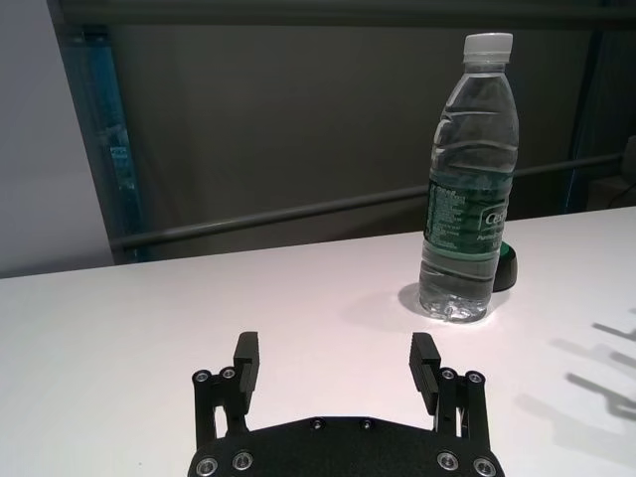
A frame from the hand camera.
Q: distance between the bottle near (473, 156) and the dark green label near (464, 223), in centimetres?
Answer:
Best guess: 5.1 cm.
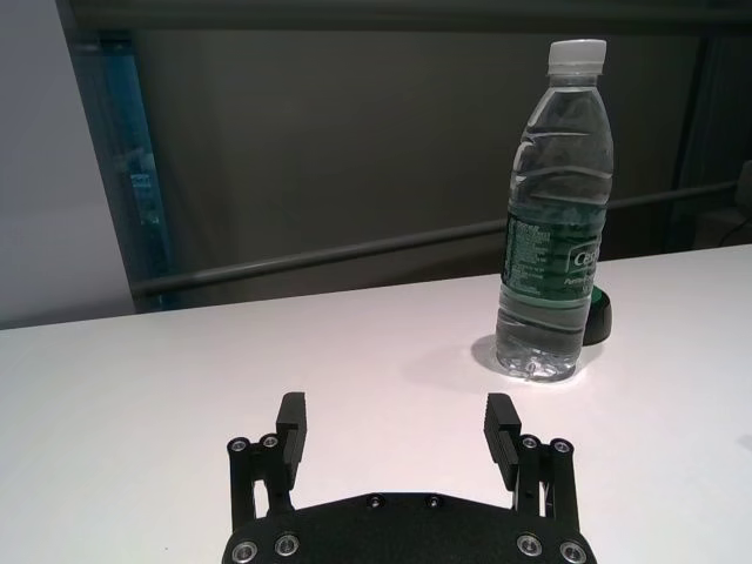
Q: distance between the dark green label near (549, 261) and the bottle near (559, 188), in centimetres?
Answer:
Best guess: 4.7 cm.
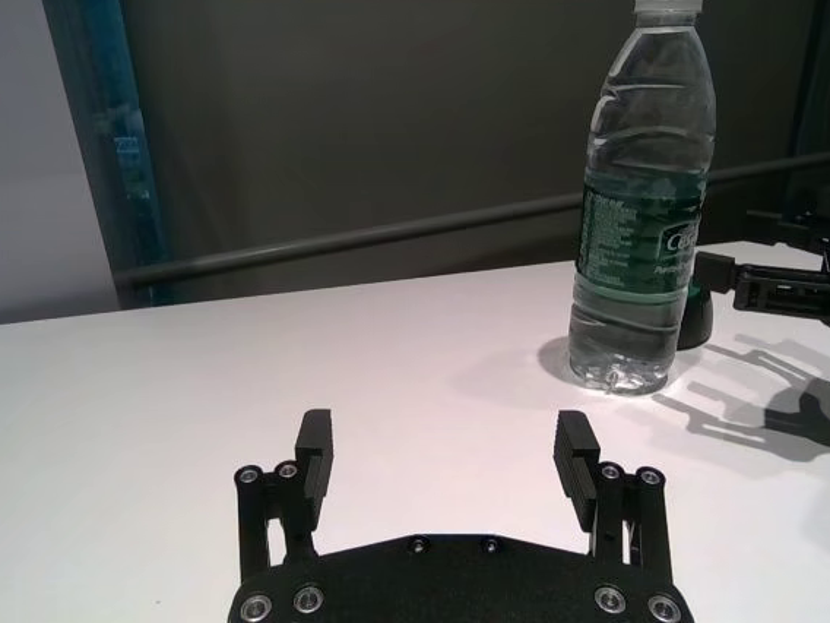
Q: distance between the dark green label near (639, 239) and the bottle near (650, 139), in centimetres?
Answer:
Best guess: 5.1 cm.
